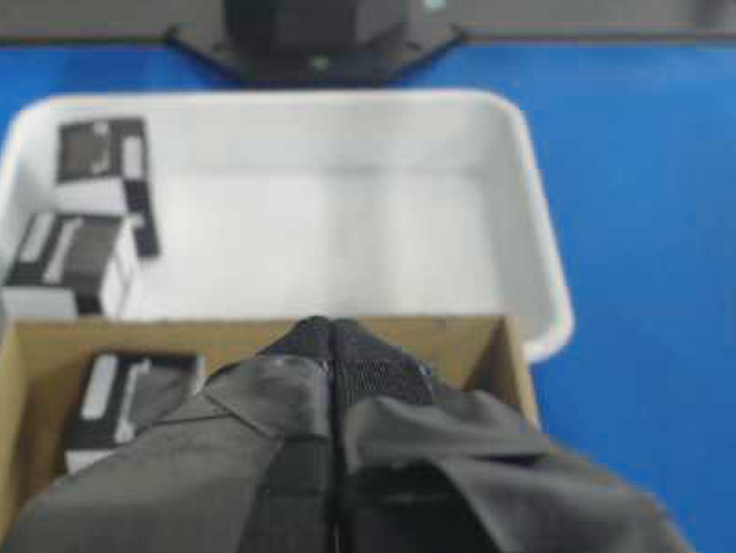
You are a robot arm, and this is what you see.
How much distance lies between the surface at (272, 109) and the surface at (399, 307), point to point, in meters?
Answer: about 0.149 m
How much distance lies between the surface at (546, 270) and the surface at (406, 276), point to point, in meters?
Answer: about 0.078 m
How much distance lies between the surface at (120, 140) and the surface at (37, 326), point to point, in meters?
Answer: about 0.148 m
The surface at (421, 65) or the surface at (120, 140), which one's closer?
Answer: the surface at (120, 140)
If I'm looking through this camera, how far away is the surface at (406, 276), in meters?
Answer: about 0.607 m
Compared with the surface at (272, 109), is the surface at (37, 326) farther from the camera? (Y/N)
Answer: N
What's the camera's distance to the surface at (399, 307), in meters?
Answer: about 0.589 m
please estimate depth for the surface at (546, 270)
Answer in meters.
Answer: about 0.566 m
